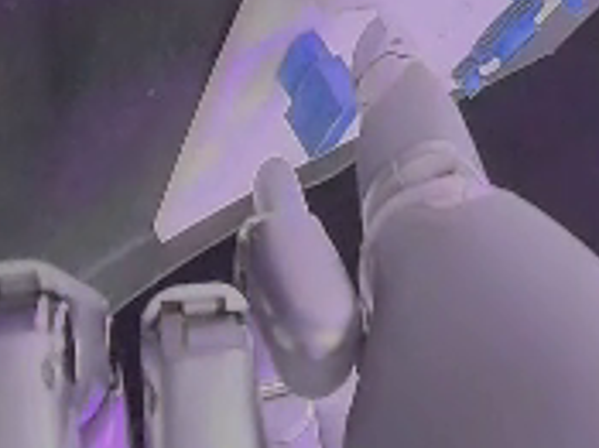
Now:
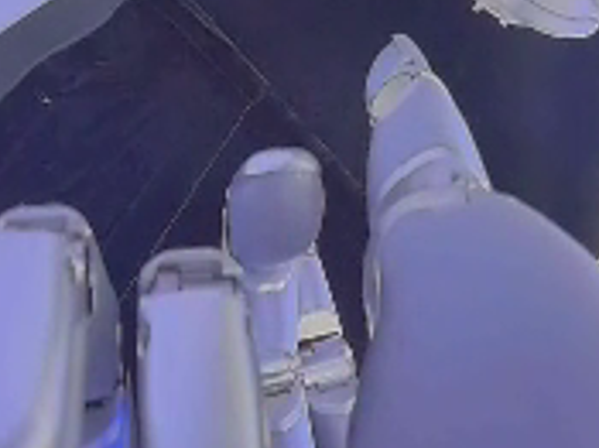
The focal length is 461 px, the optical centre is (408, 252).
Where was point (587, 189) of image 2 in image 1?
out of view
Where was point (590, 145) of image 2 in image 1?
out of view
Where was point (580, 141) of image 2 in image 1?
out of view
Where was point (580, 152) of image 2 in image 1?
out of view
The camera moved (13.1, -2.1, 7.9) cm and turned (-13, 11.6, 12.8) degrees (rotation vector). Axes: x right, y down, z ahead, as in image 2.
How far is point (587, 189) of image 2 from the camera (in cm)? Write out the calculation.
Same point in image 1: out of view, so can't triangulate
Estimated depth ≈ 122.9 cm
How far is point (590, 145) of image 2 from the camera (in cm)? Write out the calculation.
Same point in image 1: out of view, so can't triangulate
Estimated depth ≈ 117.1 cm
